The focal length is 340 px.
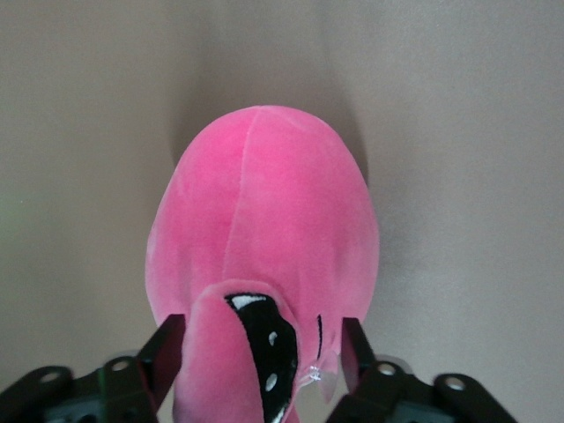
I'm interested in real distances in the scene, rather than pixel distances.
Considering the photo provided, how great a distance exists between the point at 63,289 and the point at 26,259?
2.04 inches

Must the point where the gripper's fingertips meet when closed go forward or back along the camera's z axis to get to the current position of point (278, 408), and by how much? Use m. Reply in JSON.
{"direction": "back", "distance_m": 0.044}

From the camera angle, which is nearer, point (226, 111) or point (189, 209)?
point (189, 209)

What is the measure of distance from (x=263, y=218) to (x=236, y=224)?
0.011 meters

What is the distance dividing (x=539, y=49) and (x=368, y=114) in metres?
0.097

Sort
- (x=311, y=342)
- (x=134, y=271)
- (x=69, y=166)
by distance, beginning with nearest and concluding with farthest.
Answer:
(x=311, y=342) < (x=69, y=166) < (x=134, y=271)

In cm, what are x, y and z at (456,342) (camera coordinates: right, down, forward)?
(14.4, 10.7, 28.4)

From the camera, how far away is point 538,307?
0.252 meters

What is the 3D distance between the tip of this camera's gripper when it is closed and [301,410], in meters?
0.260

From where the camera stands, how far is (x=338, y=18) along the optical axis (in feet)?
0.676

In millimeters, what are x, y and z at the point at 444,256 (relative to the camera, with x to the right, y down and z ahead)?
(120, 30, 254)

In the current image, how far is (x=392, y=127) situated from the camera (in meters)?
0.225

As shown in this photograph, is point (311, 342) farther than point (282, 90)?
No

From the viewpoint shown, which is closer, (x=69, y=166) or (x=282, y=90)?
(x=282, y=90)

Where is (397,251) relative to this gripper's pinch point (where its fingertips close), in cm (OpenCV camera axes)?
(9.7, -3.4, 9.8)

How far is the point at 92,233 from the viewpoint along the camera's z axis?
13.31 inches

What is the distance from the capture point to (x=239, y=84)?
238 millimetres

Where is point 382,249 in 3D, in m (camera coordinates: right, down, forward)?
(0.076, 0.027, 0.264)

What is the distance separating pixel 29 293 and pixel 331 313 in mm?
416

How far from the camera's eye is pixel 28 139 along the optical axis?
308 millimetres

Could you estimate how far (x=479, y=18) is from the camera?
189 mm

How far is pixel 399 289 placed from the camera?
0.906ft

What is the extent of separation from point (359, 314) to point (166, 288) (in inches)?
4.15

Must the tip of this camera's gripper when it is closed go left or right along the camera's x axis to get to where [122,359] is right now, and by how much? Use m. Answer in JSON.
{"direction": "left", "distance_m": 0.044}

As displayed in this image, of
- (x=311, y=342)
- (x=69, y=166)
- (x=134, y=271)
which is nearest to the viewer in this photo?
(x=311, y=342)

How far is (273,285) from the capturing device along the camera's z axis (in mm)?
133

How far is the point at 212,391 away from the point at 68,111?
0.277 metres
